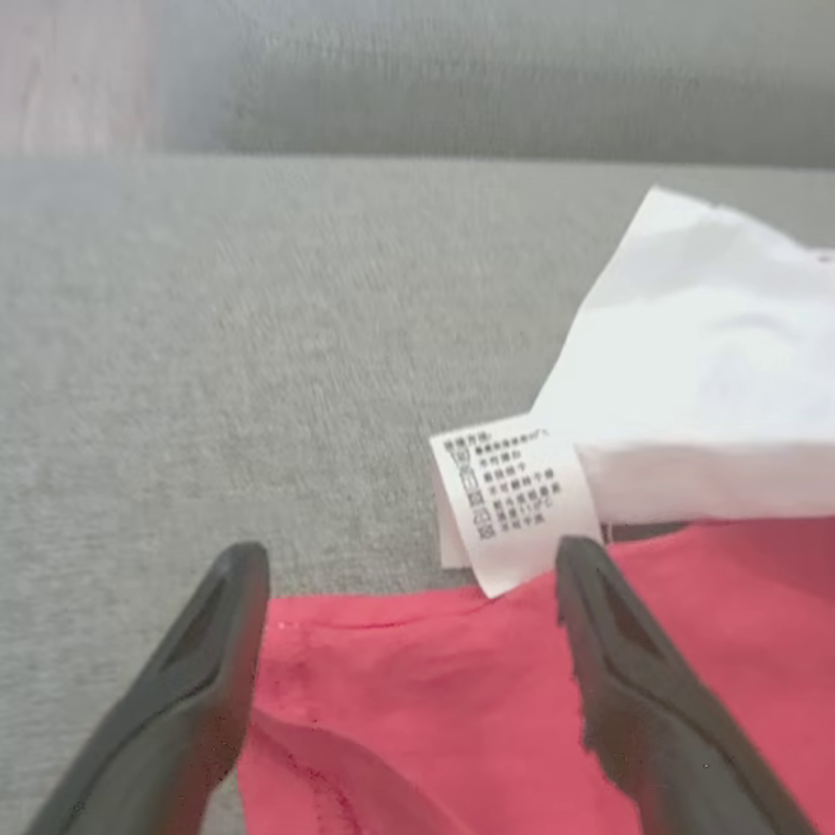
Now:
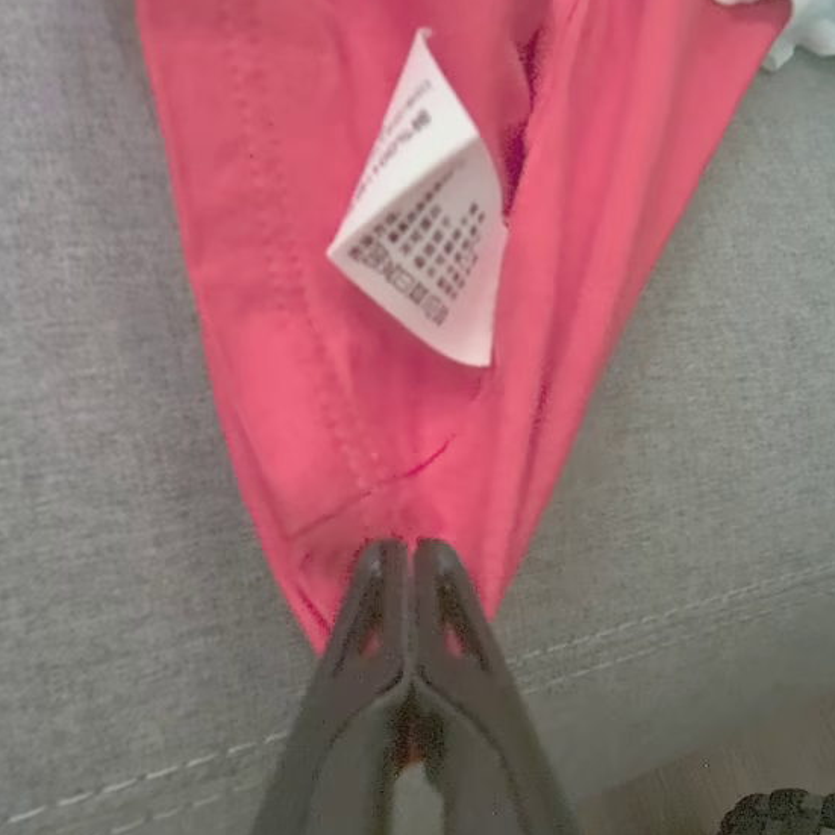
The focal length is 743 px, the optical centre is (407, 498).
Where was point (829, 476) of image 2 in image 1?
out of view
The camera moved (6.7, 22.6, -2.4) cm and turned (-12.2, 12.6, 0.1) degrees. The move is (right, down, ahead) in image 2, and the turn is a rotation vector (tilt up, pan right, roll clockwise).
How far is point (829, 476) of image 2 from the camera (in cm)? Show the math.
In image 1: out of view, so can't triangulate
Depth by eye ≈ 18.8 cm
